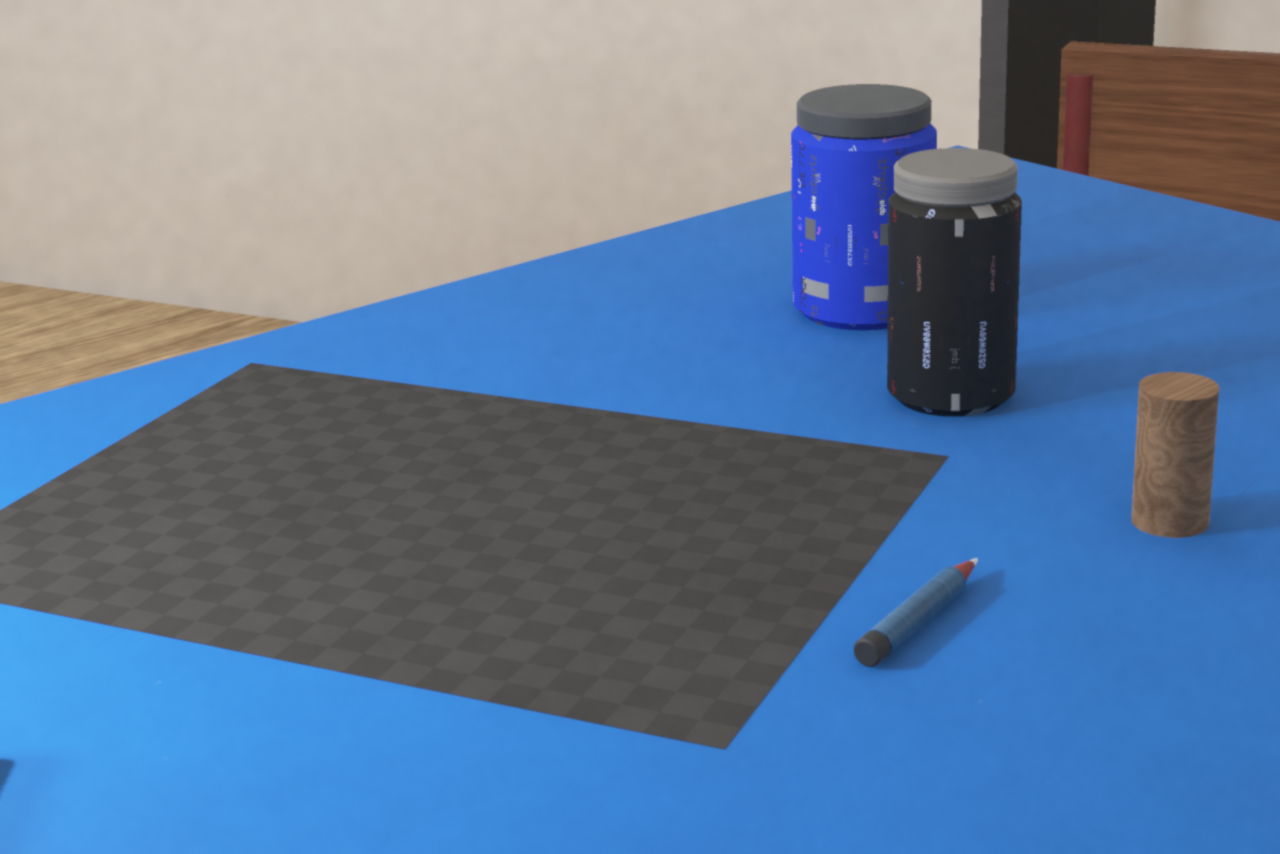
(1) distance from camera to the cylinder at [1174, 454]?
Solution: Approx. 90.9 centimeters
(2) Estimate the distance that separates the cylinder at [1174, 454] and the jar at [849, 196].
Solution: Approx. 31.2 centimeters
(3) How far into the scene is the jar at [849, 196], counting from the camera?
Solution: Approx. 116.0 centimeters
(4) which is deeper the marker at [912, 614] or the spot at [414, 243]
Solution: The spot at [414, 243]
(5) So how far away from us is the spot at [1226, 550] in this picture?
Solution: Approx. 91.1 centimeters
